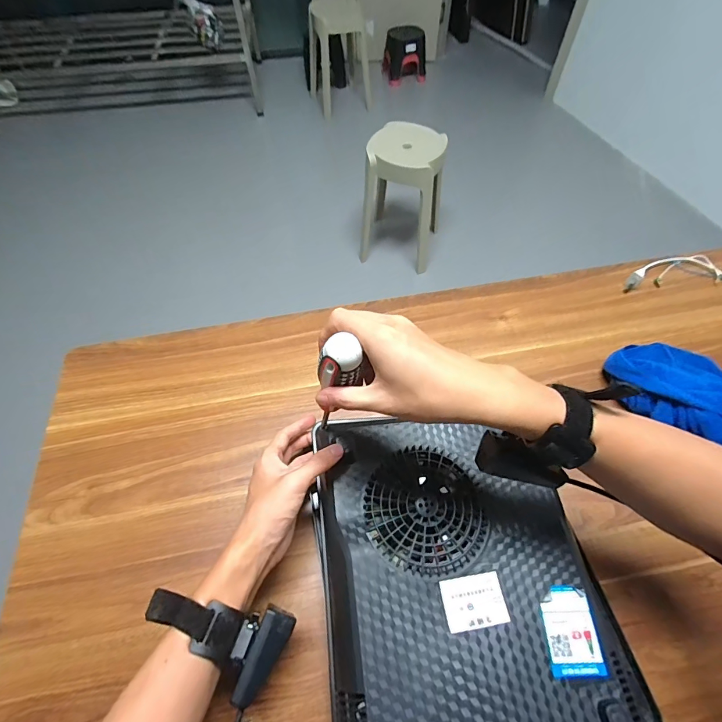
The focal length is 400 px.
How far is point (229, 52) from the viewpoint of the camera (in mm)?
2182

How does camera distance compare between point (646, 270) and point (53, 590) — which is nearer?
point (53, 590)

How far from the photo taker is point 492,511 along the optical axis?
15.74 inches

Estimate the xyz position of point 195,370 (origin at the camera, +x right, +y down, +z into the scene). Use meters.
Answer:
(-0.235, 0.013, 0.564)

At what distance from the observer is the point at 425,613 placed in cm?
35.5

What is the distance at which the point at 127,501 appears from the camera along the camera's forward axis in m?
0.469

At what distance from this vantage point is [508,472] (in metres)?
0.340

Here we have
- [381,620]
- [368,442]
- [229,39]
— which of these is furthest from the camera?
[229,39]

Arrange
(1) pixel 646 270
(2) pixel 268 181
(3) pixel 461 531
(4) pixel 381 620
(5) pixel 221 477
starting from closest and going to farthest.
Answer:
(4) pixel 381 620 → (3) pixel 461 531 → (5) pixel 221 477 → (1) pixel 646 270 → (2) pixel 268 181

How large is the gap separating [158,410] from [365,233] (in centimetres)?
124.2

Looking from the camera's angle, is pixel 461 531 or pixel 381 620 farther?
pixel 461 531

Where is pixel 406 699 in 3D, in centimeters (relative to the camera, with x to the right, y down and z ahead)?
(3.7, 27.7, 32.5)

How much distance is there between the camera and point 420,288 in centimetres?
188.3

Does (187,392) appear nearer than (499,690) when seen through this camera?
No

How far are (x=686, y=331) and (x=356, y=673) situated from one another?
625 mm

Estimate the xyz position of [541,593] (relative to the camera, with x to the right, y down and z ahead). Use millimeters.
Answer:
(165, 212, 363)

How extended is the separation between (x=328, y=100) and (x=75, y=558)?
252.5 cm

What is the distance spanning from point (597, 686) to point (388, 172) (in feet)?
4.568

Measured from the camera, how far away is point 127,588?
42.4 centimetres

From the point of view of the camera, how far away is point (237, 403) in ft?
1.760

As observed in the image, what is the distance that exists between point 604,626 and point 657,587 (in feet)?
0.321

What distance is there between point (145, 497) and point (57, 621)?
0.442ft

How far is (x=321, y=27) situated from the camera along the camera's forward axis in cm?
205.3
